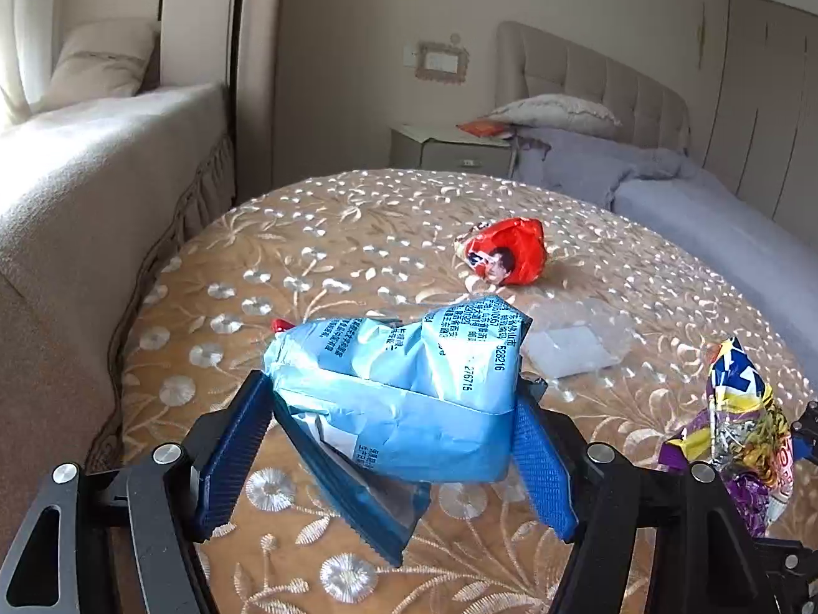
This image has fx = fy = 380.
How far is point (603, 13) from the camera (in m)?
1.59
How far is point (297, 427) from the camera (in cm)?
10.5
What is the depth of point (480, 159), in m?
1.57
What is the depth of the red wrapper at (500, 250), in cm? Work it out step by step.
Physical size ≈ 5.5 cm
Opposite edges: (497, 222), (505, 284)
Size in the image = √((505 − 497)² + (284 − 222)²) = 63 px
Depth = focal length × physical size ÷ size in the image = 380 × 5.5 ÷ 63 = 33.2 cm
